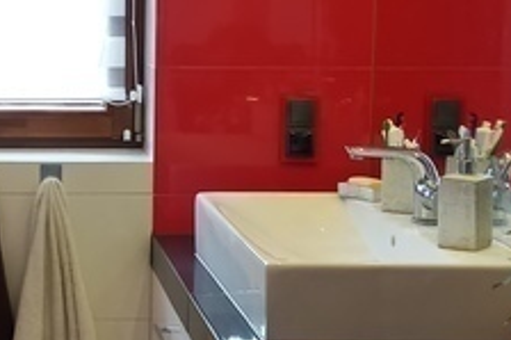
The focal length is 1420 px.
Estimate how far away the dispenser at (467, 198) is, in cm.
240.7
